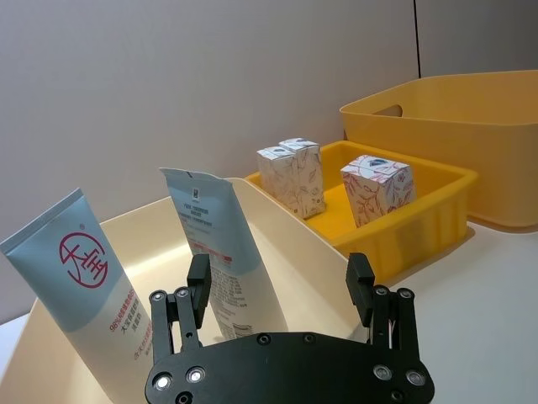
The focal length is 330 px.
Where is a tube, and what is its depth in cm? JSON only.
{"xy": [62, 254], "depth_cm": 19.6}
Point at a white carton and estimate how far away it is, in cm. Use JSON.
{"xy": [380, 185], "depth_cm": 29.1}
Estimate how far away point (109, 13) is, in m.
0.38
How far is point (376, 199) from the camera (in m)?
0.31
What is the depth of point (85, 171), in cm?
42.0
